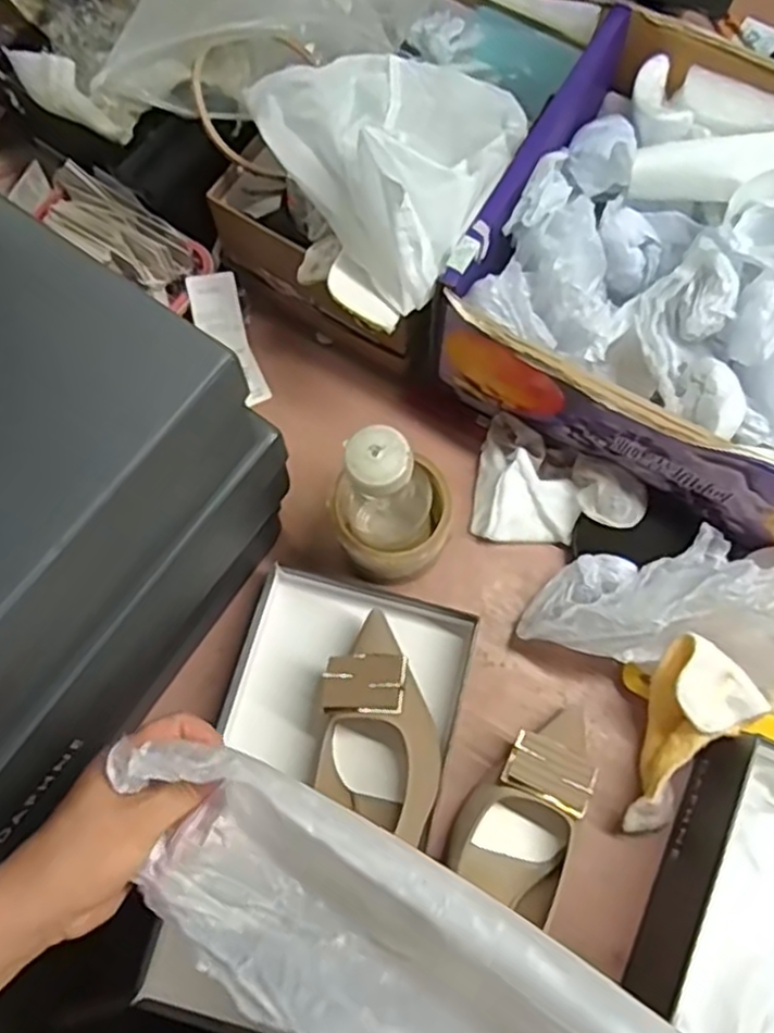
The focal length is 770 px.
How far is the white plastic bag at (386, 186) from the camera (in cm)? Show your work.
Endpoints: (269, 74), (429, 301)
Actual size: about 19.2 cm
Apparent size = sqrt((429 - 269)^2 + (301 - 74)^2) = 278 px
Depth = focal length * actual size / apparent size = 770 * 19.2 / 278 = 53.2 cm
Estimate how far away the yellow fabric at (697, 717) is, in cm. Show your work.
Endpoints: (757, 688), (622, 830)
Actual size: about 13.5 cm
Apparent size = sqrt((757 - 622)^2 + (830 - 688)^2) = 196 px
Depth = focal length * actual size / apparent size = 770 * 13.5 / 196 = 53.0 cm
